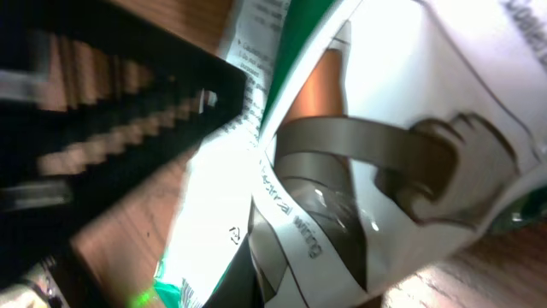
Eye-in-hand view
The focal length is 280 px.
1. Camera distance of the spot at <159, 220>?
19.2 centimetres
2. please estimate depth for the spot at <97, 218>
6.8 centimetres
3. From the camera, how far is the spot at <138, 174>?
7.3 centimetres
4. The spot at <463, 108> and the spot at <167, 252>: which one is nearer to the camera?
The spot at <463, 108>
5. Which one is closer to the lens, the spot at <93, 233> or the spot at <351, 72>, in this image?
The spot at <351, 72>
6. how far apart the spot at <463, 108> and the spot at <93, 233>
32.8 centimetres
